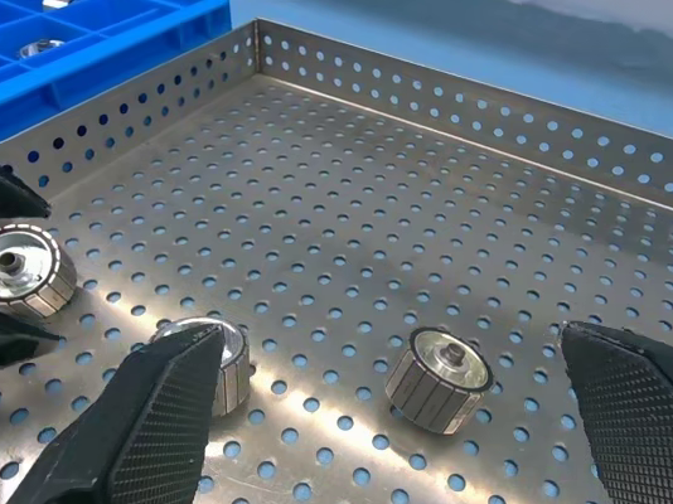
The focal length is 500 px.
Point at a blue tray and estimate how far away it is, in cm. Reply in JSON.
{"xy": [1, 10], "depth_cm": 38.1}
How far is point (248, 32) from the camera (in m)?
0.394
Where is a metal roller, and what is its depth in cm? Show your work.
Location: (437, 383)
Edge pixels: (417, 425), (462, 340)
Size in the image = √((462 - 417)² + (425 - 340)²) = 96 px
Physical size ≈ 3.8 cm
Depth = focal length · physical size / size in the image = 500 · 3.8 / 96 = 19.8 cm
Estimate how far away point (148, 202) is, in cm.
29.9
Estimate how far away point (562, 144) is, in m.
0.343
